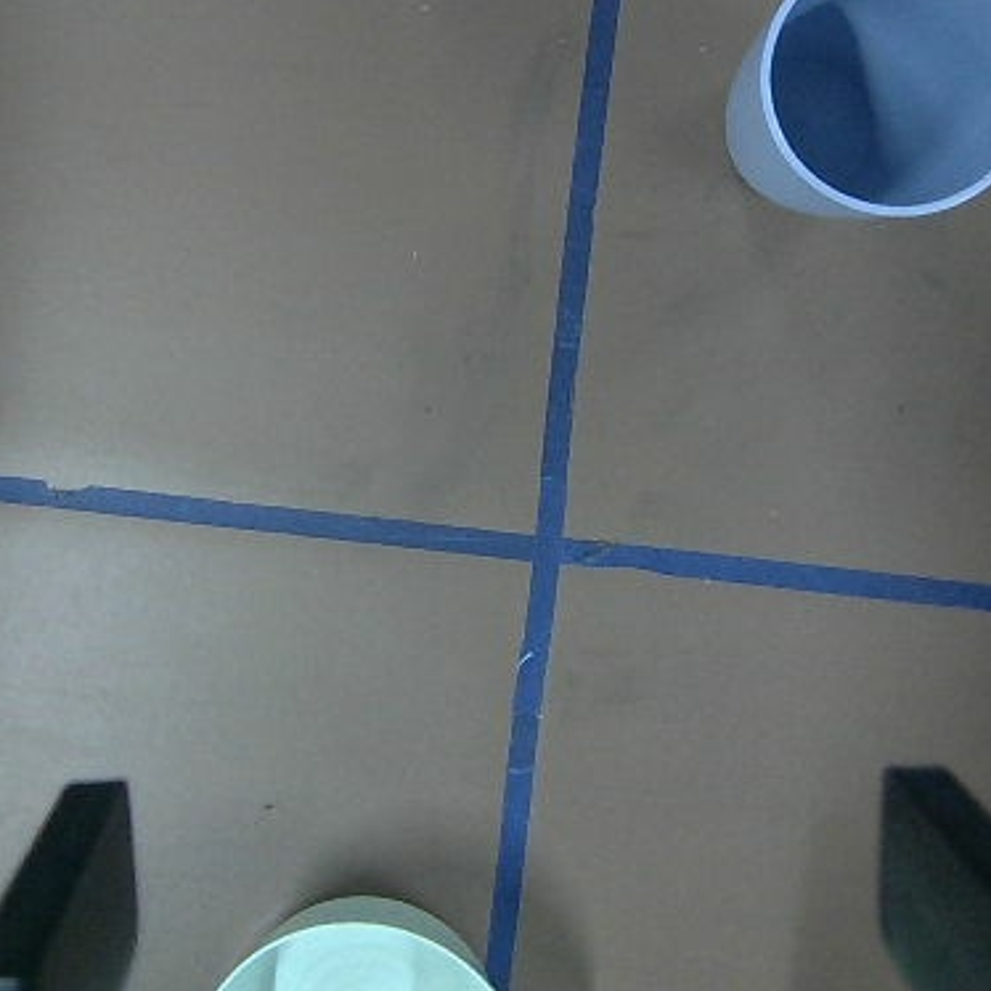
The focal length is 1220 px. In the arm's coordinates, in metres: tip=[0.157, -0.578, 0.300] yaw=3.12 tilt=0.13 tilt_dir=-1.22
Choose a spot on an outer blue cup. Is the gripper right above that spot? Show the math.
Outer blue cup: pixel (888, 94)
Going straight down, the gripper lands at: (482, 534)
Gap right in the image ≈ 0.145 m
Gap up in the image ≈ 0.156 m
Image right, in the arm's axes = (cos(yaw), sin(yaw)) = (cos(3.12), sin(3.12)) = (-1.000, 0.022)
Image up, in the arm's axes = (-sin(yaw), cos(yaw)) = (-0.022, -1.000)
Move = gap right × image right + gap up × image up = 0.145 × (-1.000, 0.022) + 0.156 × (-0.022, -1.000) = (-0.148, -0.153) m
Target = tip + move = (0.157, -0.578) + (-0.148, -0.153) = (0.009, -0.731) m
Length of the move = √((-0.148)² + (-0.153)²) = 0.213 m
Lined up (within 0.02 m)? 0.213 ≥ 0.02, so no
